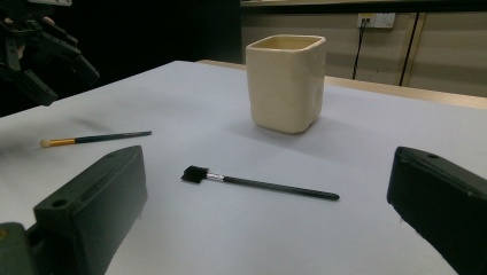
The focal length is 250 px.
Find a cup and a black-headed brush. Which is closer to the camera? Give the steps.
Cup: pixel (285, 81), depth ~ 28.6 cm
Black-headed brush: pixel (259, 185), depth ~ 25.1 cm
Comparison: 25.1 < 28.6
Closer to the camera: black-headed brush
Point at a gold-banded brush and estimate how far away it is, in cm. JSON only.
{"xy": [94, 138], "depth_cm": 36.2}
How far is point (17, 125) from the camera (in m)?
0.436
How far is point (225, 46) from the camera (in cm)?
133.6
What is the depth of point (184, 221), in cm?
22.3
